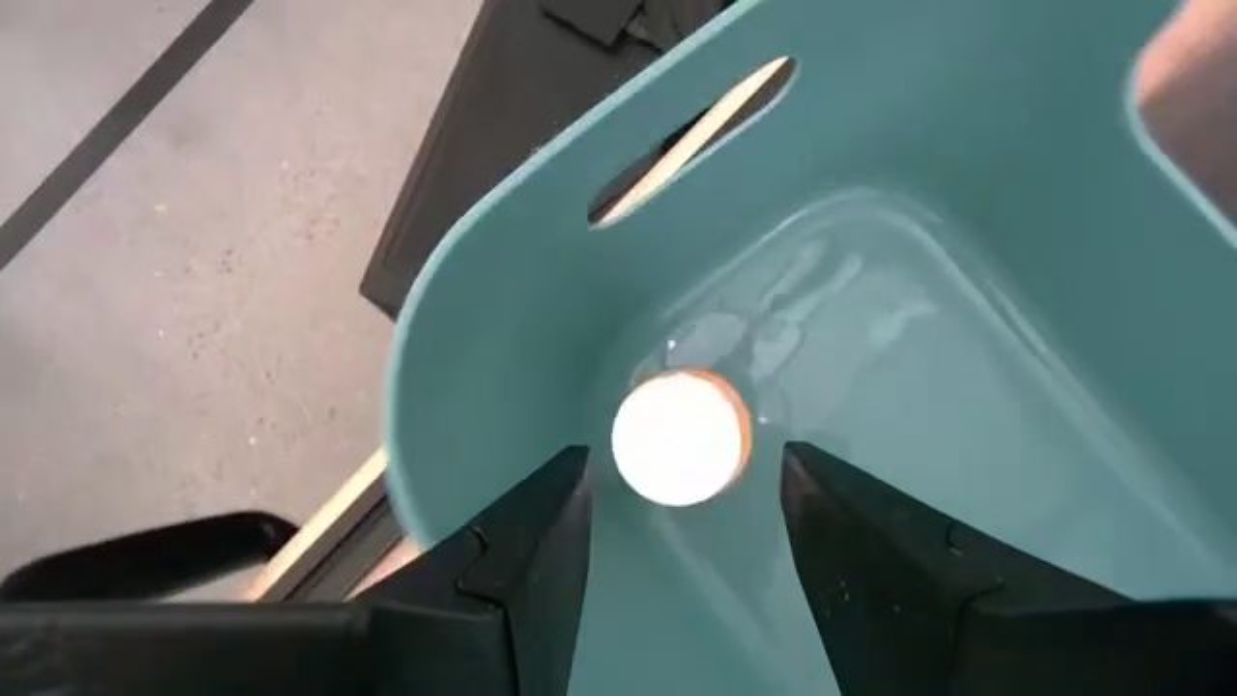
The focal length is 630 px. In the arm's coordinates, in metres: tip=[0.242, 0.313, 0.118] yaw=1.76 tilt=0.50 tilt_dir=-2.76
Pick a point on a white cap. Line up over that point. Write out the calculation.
White cap: at (677, 439)
Spot straight below the gripper: (683, 459)
Offset right in the image ≈ -0.001 m
Offset up in the image ≈ 0.003 m
Image right, in the arm's axes = (cos(yaw), sin(yaw)) = (cos(1.76), sin(1.76)) = (-0.188, 0.982)
Image up, in the arm's axes = (-sin(yaw), cos(yaw)) = (-0.982, -0.188)
Move = offset right * image right + offset up * image up = -0.001 * (-0.188, 0.982) + 0.003 * (-0.982, -0.188) = (-0.003, -0.002) m
Target = tip + move = (0.242, 0.313) + (-0.003, -0.002) = (0.239, 0.311) m
Distance to move = sqrt((-0.003)^2 + (-0.002)^2) = 0.004 m
Lined up before the move (within 0.02 m)? 0.004 < 0.02, so yes
